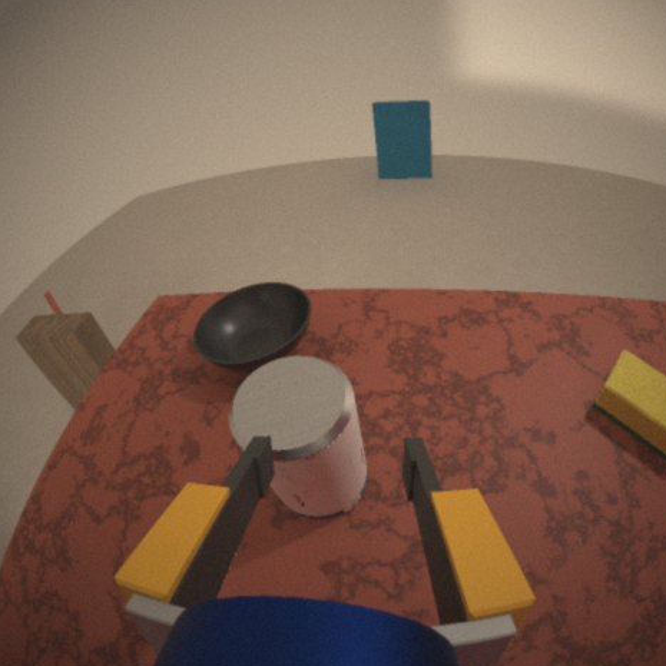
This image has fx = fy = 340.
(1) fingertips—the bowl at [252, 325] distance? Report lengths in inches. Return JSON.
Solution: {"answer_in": 11.5}
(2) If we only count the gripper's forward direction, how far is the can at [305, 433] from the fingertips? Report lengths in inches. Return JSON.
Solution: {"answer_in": 0.7}
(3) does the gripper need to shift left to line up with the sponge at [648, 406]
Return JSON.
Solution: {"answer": false}
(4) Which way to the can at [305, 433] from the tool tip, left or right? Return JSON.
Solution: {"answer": "left"}
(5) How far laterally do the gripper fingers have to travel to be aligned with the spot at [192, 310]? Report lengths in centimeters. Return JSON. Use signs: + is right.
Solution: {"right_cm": -23.2}
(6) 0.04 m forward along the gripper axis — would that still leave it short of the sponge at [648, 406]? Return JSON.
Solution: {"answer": true}
